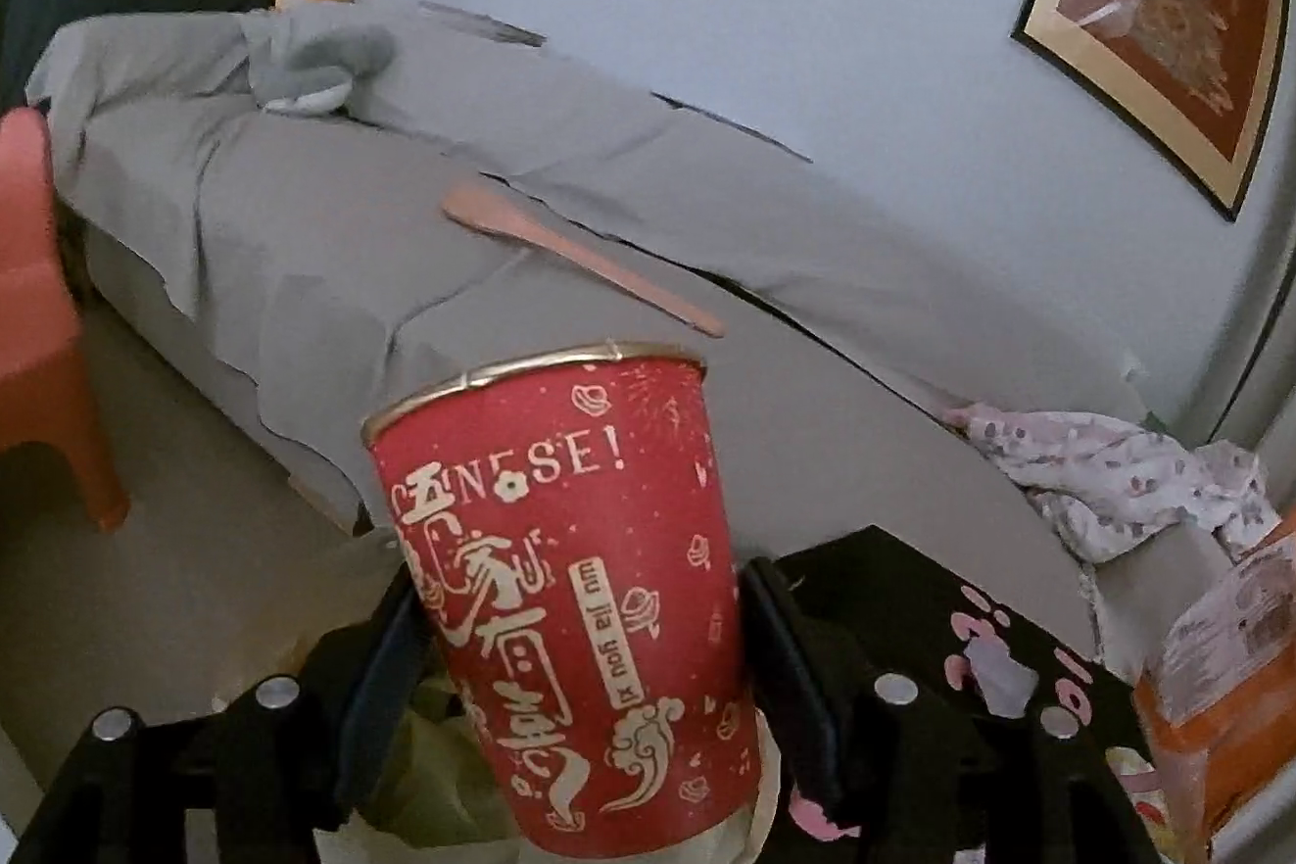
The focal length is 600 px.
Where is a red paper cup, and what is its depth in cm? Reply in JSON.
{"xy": [557, 504], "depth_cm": 8.8}
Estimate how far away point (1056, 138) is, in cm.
86.0
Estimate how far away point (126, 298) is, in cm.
92.3
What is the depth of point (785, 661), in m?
0.09
